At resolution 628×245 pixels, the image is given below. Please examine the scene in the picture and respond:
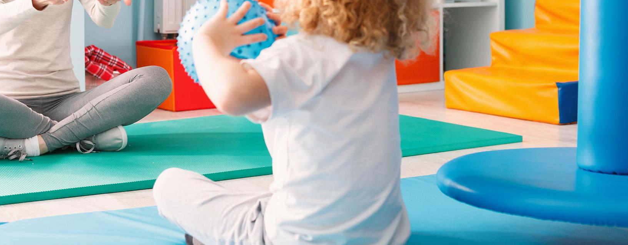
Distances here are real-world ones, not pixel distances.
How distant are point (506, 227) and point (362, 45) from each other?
0.65 m

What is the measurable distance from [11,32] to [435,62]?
2438mm

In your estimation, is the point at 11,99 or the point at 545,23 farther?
the point at 545,23

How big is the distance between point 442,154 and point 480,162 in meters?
0.79

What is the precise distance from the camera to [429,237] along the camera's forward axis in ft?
4.38

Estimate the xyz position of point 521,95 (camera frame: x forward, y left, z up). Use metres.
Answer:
(2.93, -0.83, 0.11)

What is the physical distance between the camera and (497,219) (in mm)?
1472

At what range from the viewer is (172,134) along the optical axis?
2.46 meters

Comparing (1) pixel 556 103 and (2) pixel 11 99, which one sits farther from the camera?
(1) pixel 556 103

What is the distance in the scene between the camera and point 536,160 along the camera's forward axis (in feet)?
4.73

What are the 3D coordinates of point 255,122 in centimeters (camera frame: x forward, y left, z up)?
(99, 8, 0)

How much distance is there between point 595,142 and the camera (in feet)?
4.42

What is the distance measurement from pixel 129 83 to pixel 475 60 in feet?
8.07

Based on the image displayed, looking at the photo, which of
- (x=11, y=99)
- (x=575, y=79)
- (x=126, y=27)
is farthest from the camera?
(x=126, y=27)

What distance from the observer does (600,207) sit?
1.13 metres

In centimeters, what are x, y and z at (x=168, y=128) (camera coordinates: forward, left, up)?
(260, 53, -2)

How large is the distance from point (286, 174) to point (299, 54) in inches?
7.1

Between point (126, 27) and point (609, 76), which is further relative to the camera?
point (126, 27)

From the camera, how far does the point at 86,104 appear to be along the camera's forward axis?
6.88ft

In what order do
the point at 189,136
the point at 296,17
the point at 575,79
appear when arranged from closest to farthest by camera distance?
the point at 296,17 → the point at 189,136 → the point at 575,79

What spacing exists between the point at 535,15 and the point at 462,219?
2140 millimetres

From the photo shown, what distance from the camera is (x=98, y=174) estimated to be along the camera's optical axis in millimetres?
1840

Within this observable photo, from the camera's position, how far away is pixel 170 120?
278 centimetres
